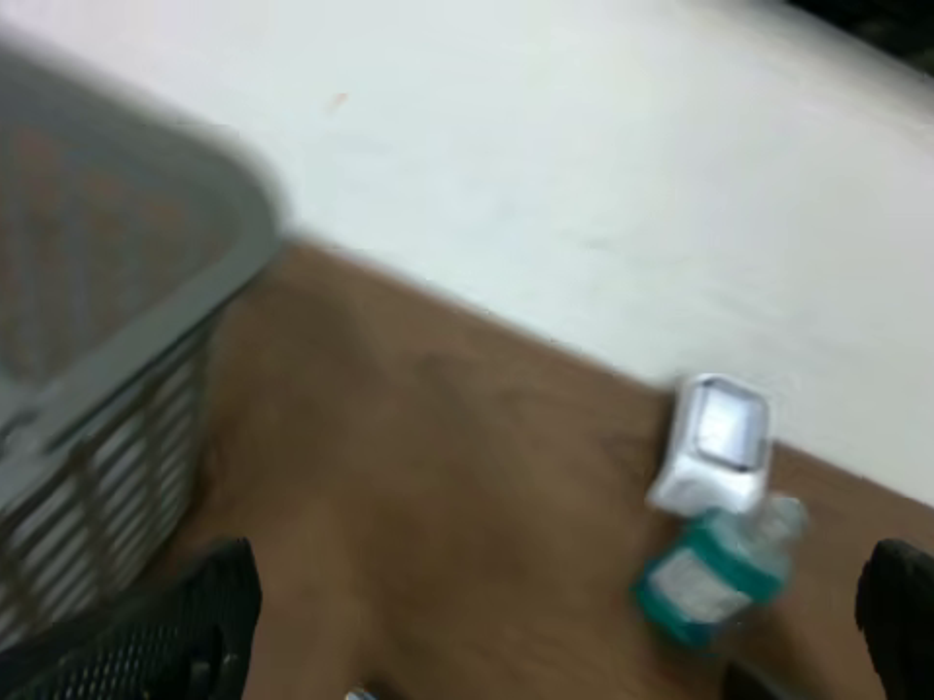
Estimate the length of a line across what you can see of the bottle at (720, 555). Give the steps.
Actual span ≈ 7.5 cm
Opposite edges: (689, 524), (768, 603)
Span in the image = √((768 - 689)² + (603 - 524)²) = 112 px
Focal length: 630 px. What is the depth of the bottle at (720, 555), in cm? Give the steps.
Distance from the camera = focal length × actual span / span in the image = 630 × 7.5 / 112 = 42.2 cm
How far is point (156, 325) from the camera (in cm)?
22.8
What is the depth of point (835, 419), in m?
0.698
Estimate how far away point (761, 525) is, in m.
0.449
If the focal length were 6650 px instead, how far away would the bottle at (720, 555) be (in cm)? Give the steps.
Distance from the camera = focal length × actual span / span in the image = 6650 × 7.5 / 112 = 445.3 cm
